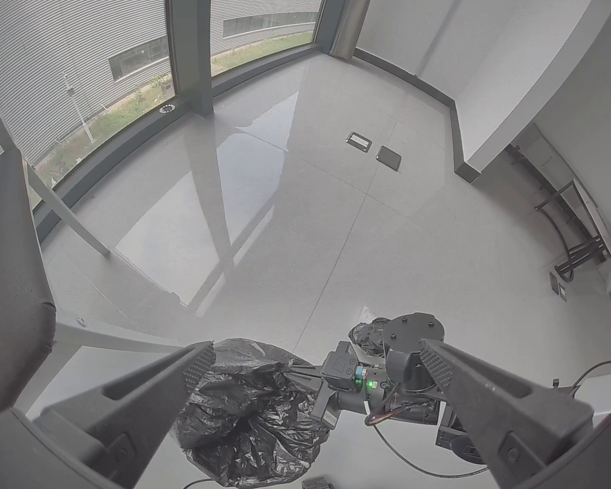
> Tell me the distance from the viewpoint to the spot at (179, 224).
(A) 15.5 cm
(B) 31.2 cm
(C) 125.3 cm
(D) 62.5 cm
D
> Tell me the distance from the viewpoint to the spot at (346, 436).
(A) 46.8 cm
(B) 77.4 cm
A
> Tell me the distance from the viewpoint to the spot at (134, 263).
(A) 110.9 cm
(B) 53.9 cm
B
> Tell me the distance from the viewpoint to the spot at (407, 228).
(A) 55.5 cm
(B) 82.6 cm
B
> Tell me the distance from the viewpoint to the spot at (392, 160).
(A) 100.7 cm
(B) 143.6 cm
A
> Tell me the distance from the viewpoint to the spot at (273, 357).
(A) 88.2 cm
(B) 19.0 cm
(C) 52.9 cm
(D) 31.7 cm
D
